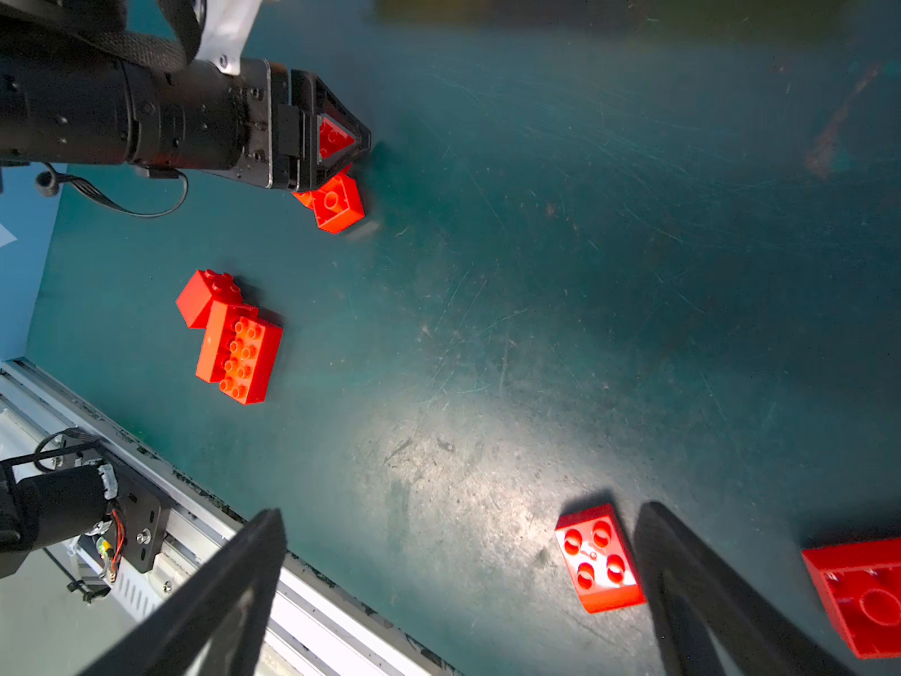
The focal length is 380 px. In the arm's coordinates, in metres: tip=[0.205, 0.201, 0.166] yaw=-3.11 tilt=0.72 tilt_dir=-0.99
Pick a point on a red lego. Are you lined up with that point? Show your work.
Red lego: pixel (888, 604)
Going straight down, the gripper lands at: (543, 435)
Error right in the image ~ 0.140 m
Error up in the image ~ -0.052 m
Image right, in the arm's axes = (cos(yaw), sin(yaw)) = (cos(-3.11), sin(-3.11)) = (-1.000, -0.032)
Image up, in the arm's axes = (-sin(yaw), cos(yaw)) = (0.032, -1.000)
Move = error right * image right + error up * image up = 0.140 * (-1.000, -0.032) + (-0.052) * (0.032, -1.000) = (-0.142, 0.048) m
New position = tip + move = (0.205, 0.201) + (-0.142, 0.048) = (0.063, 0.249) m
Distance to move = sqrt((-0.142)**2 + 0.048**2) = 0.150 m
Lined up (within 0.02 m)? 0.150 >= 0.02, so no
